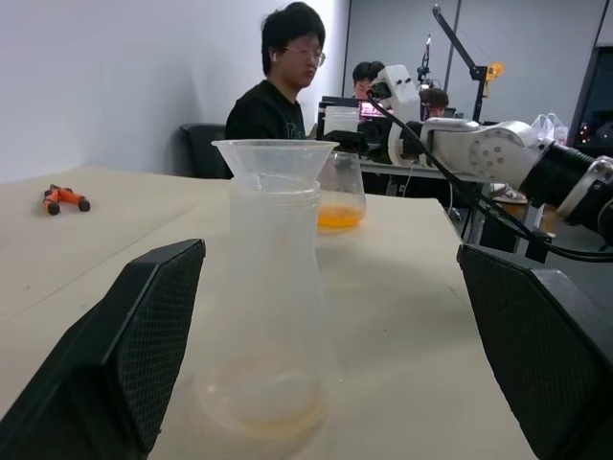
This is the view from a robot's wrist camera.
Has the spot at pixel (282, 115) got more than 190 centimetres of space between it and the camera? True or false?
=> False
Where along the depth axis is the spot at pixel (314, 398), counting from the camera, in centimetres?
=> About 24.6 centimetres
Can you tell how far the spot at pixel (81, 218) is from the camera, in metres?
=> About 0.549 metres
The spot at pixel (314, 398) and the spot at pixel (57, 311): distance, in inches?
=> About 9.3 inches
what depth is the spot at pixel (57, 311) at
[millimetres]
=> About 322 millimetres
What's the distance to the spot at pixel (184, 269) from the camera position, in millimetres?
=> About 83 millimetres
